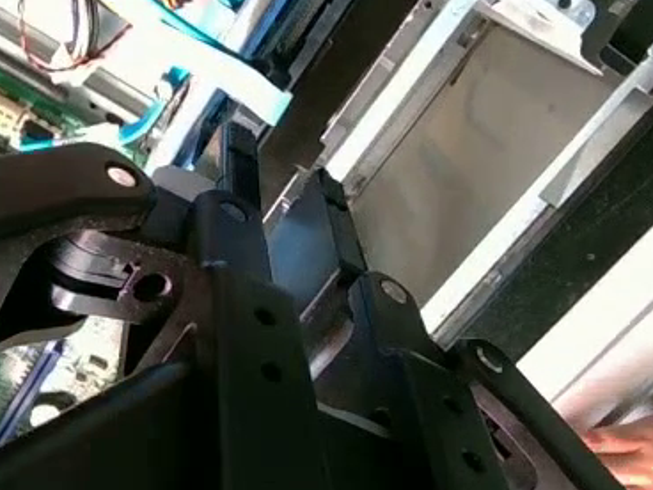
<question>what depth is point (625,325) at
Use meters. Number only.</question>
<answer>0.410</answer>
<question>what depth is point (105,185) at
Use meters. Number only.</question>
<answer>0.104</answer>
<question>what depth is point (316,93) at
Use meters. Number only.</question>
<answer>0.174</answer>
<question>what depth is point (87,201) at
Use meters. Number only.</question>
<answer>0.098</answer>
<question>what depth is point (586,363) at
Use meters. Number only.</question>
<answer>0.419</answer>
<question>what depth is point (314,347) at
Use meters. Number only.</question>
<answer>0.129</answer>
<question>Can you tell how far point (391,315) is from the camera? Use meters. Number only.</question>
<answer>0.121</answer>
